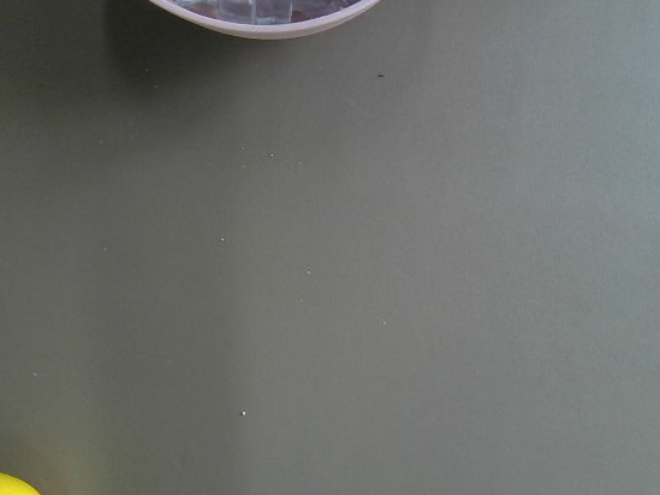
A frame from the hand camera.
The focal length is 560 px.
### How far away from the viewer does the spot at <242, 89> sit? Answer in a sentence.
The camera depth at the spot at <242, 89> is 34.8cm.

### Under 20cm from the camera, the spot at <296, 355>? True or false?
false

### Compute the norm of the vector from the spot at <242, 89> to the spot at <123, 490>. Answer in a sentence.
Between the spot at <242, 89> and the spot at <123, 490>, the distance is 27.4cm.

